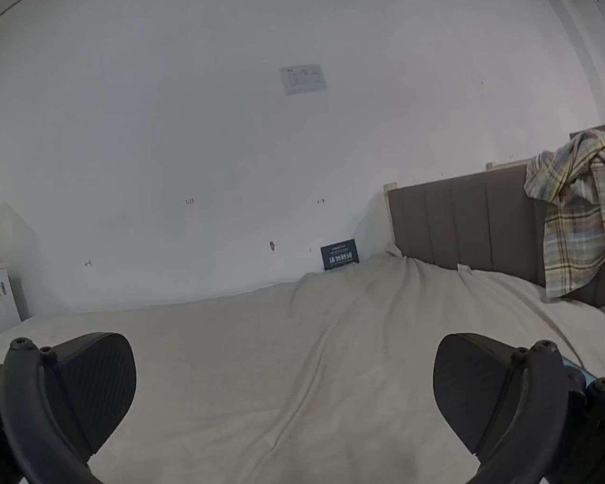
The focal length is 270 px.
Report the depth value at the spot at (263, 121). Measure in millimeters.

Maybe 1188 mm.

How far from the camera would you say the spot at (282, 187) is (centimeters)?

Somewhere near 123.7 cm.

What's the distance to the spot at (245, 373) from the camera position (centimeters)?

Its depth is about 53.2 cm.

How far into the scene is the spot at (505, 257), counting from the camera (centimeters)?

Depth: 57.0 cm.

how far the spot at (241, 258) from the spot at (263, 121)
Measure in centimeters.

~66.6 cm

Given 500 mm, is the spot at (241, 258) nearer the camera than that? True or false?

False

